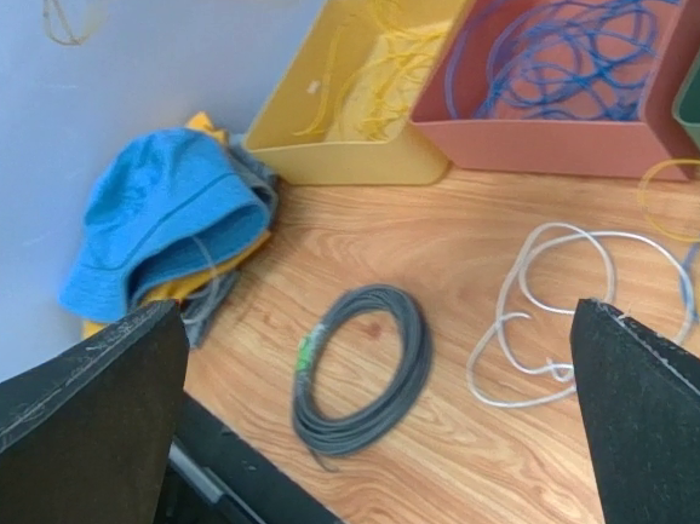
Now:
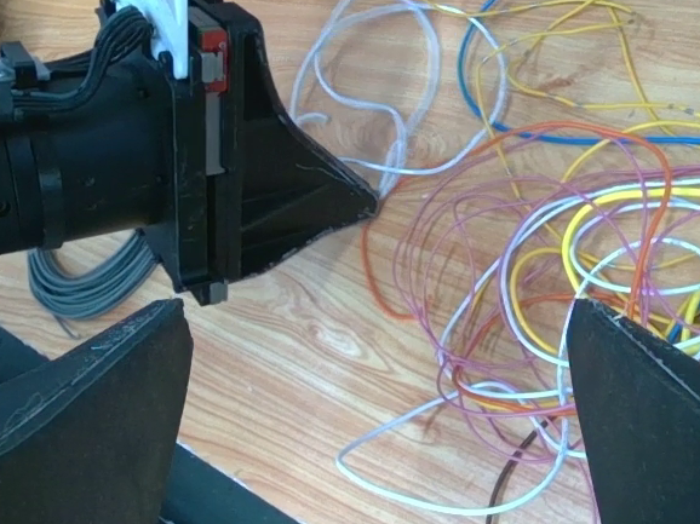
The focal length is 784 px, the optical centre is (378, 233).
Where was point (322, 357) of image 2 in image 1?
[546, 516]
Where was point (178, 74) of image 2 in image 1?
moved
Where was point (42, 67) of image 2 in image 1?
moved
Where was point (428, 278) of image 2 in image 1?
hidden
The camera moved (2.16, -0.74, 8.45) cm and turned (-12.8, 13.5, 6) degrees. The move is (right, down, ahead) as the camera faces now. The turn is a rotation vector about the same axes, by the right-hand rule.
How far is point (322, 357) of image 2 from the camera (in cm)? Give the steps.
Match in image 1: (546, 516)
Lens distortion: small
Corrected for the turn = (546, 516) rotated by (12.8, -13.5, -6) degrees = (372, 317)
Shift in x = 372 − 322 = 50 px
Pixels from centre = 372 − 378 = -6 px
Depth = (focal length × move right − pixels from centre × move ahead) ÷ shift = (784 × 2.16 − (-6) × 8.45) ÷ 50 = (1693.44 − (-50.7)) ÷ 50 = 1744.14 ÷ 50 = 34.9 cm
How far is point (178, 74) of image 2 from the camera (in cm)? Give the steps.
Match in image 1: it moved, so can't triangulate
Estimated depth ≈ 22.9 cm
